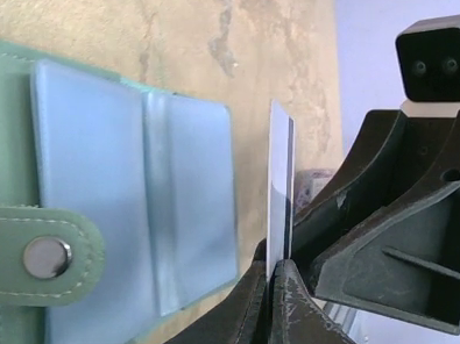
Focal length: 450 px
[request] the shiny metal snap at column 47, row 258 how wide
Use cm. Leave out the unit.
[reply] 1.0
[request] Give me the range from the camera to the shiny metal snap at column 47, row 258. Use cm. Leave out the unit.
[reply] 10.1
